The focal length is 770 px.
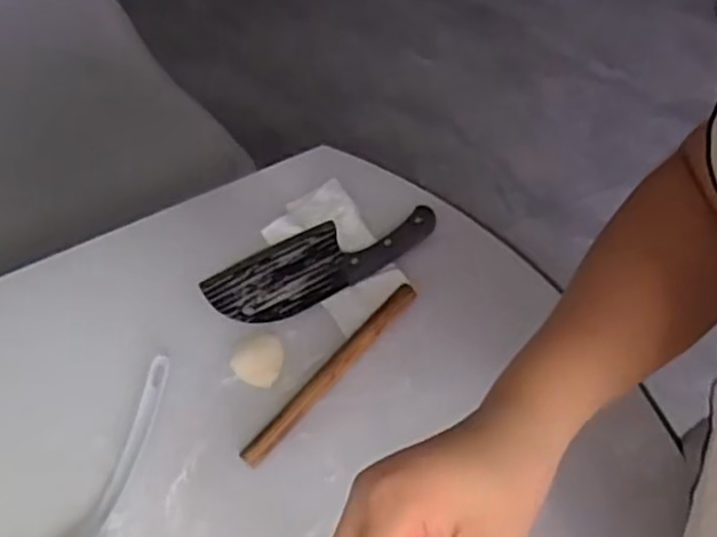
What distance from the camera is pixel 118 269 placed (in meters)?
0.846

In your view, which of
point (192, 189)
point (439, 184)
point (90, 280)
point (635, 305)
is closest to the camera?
point (635, 305)

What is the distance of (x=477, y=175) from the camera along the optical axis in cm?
198.7

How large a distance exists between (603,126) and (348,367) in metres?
1.479

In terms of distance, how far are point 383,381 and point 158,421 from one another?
22.1 cm

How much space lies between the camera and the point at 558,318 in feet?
1.298

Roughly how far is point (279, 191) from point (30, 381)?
33.1cm

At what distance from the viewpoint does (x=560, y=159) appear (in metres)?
1.985

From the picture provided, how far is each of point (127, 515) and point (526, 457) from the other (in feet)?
1.616

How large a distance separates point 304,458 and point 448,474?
42.3cm

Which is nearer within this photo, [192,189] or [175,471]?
[175,471]

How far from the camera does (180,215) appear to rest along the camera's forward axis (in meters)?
0.870

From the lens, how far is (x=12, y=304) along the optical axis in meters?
0.833

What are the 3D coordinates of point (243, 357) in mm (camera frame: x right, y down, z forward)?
(-114, 88, 763)

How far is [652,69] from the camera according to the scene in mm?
1981

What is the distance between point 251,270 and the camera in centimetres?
83.1

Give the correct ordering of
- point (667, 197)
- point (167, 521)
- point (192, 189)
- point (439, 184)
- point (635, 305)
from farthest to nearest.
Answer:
point (439, 184) > point (192, 189) > point (167, 521) > point (667, 197) > point (635, 305)

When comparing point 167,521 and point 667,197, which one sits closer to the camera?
point 667,197

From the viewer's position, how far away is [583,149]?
6.525 ft

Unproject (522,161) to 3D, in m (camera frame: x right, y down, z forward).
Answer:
(0.426, -0.277, 1.985)

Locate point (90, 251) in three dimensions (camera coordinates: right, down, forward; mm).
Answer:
(-291, -18, 852)

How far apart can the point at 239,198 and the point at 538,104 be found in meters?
1.316

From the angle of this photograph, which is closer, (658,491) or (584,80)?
(658,491)
